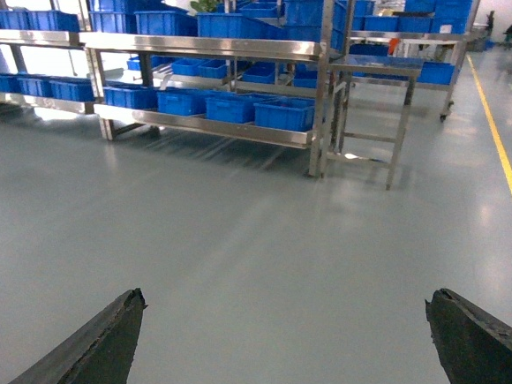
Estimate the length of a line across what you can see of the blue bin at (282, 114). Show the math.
Real size ≈ 39.8 cm
Opposite edges: (255, 114), (313, 114)
Size in the image = 313 - 255 = 58 px
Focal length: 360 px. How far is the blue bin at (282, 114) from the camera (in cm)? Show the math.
Distance = focal length * real size / size in the image = 360 * 39.8 / 58 = 247.0 cm
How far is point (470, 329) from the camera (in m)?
0.082
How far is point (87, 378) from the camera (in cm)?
7.2
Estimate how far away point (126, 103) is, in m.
2.810
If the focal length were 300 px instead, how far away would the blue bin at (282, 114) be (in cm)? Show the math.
Distance = focal length * real size / size in the image = 300 * 39.8 / 58 = 205.9 cm
